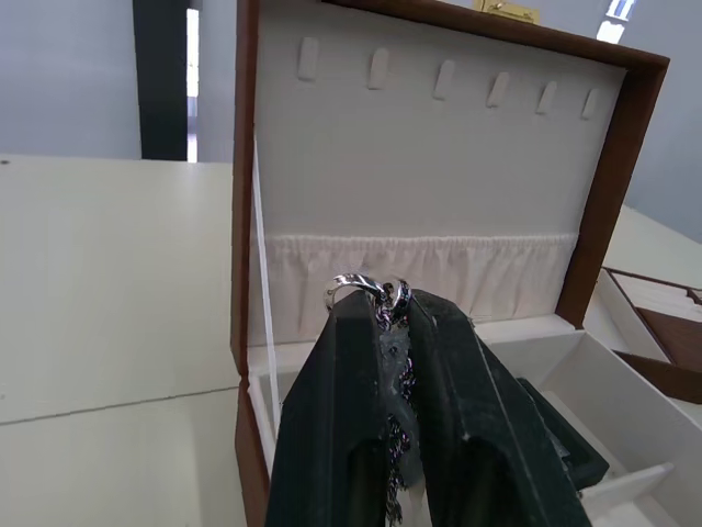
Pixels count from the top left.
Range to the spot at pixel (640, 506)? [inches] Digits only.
9.1
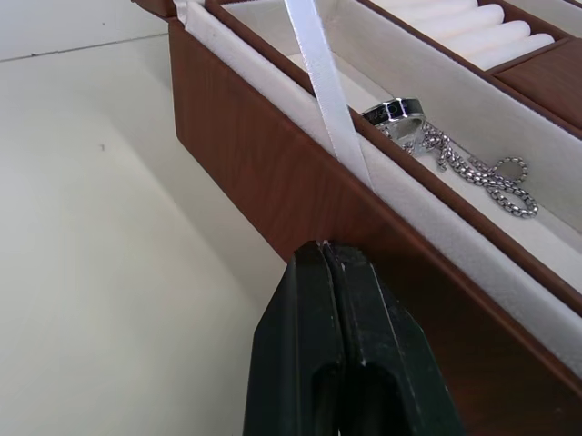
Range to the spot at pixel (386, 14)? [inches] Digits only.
6.0
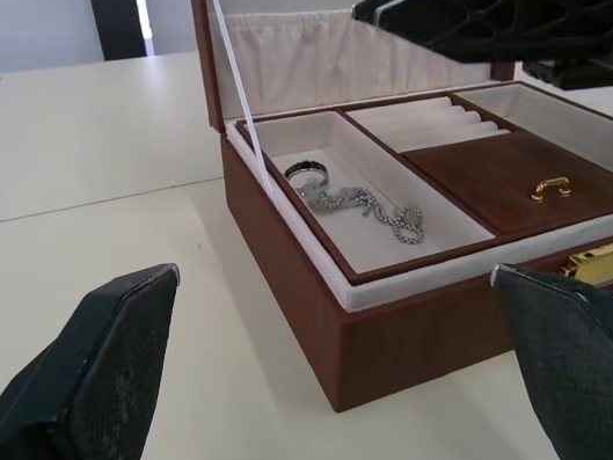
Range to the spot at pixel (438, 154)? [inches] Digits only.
9.5
